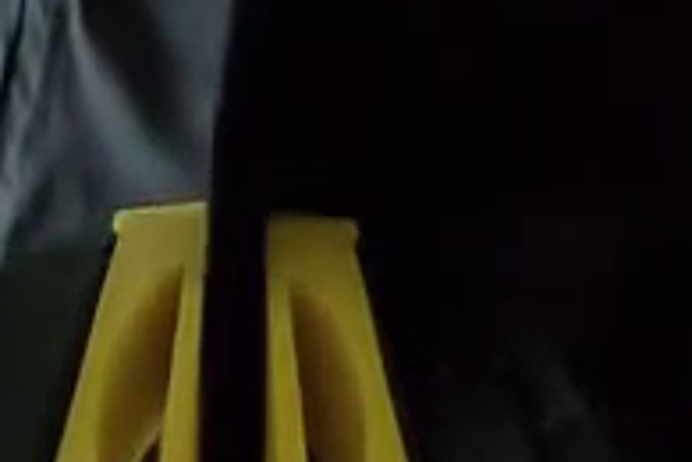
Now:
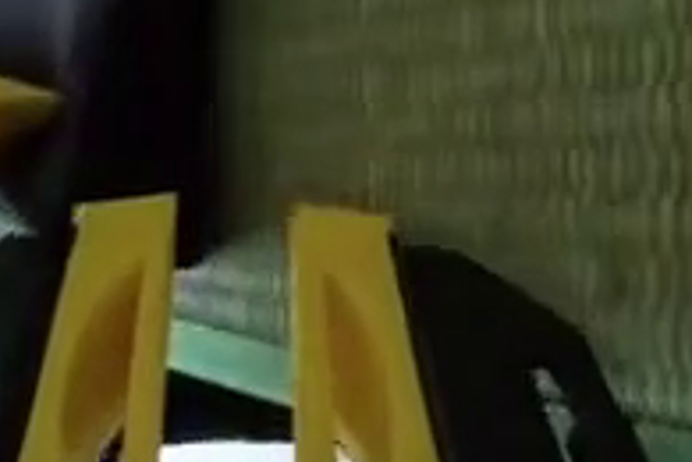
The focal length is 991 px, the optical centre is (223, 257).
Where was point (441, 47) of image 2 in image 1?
out of view
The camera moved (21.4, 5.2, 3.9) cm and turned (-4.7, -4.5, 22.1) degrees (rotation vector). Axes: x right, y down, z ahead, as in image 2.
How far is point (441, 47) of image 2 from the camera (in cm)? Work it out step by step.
Match in image 1: out of view, so can't triangulate
Depth by eye: about 14.9 cm
